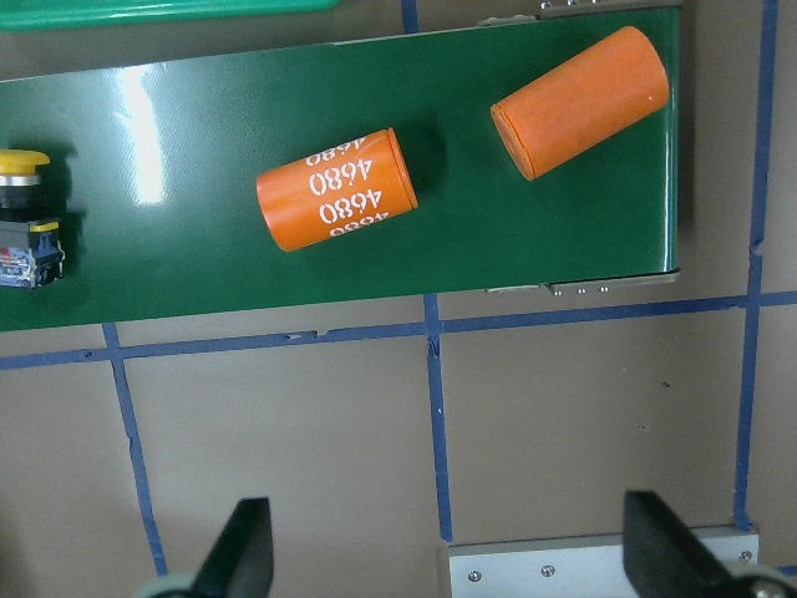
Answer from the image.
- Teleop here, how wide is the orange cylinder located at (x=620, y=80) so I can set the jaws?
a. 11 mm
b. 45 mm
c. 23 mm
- b. 45 mm
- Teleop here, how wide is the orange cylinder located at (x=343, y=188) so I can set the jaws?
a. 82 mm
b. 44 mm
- b. 44 mm
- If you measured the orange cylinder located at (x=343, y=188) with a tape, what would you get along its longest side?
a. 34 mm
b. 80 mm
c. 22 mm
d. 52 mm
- b. 80 mm
